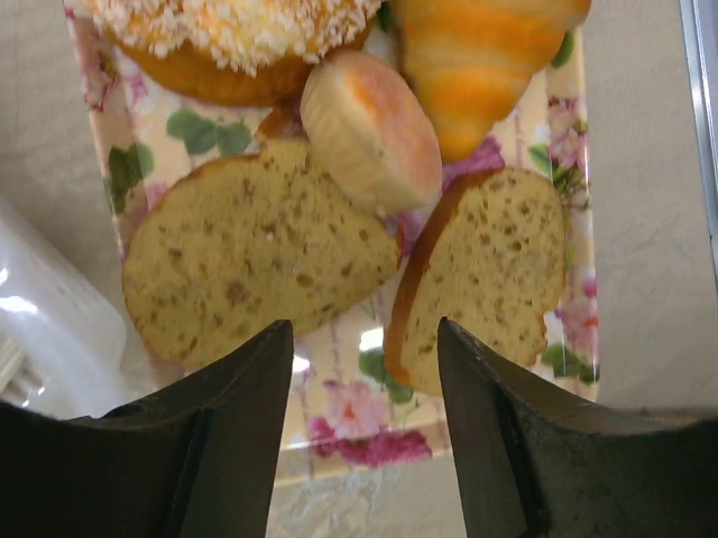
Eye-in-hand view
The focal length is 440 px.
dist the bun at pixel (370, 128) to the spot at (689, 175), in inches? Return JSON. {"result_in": 7.6}
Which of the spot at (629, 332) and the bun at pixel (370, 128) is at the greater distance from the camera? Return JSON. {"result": "spot at (629, 332)"}
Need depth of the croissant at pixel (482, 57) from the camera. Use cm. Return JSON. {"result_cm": 16.4}
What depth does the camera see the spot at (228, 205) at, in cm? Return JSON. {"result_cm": 17.4}
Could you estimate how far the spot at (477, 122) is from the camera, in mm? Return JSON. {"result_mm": 176}
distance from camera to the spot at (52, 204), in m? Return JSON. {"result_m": 0.191}
